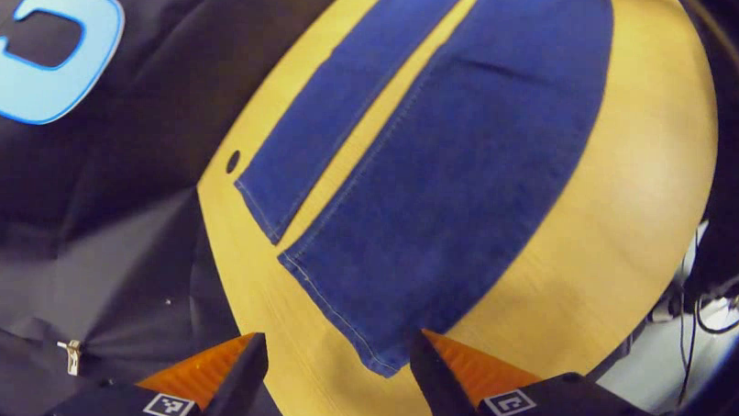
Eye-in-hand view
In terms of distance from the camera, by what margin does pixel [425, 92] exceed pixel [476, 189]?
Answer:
0.060 m
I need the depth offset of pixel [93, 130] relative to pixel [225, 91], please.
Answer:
-0.170 m
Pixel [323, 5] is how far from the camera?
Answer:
0.542 m
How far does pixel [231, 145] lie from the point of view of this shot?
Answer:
0.550 m
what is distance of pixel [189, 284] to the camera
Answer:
0.523 m
